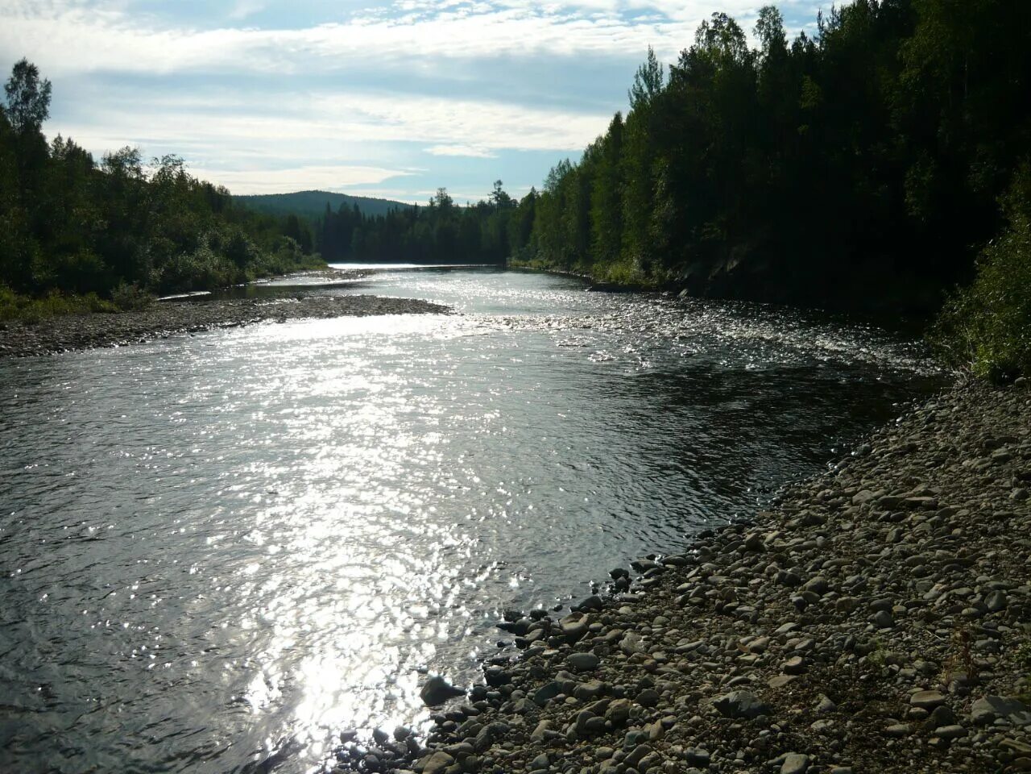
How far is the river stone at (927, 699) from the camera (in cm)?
662.9
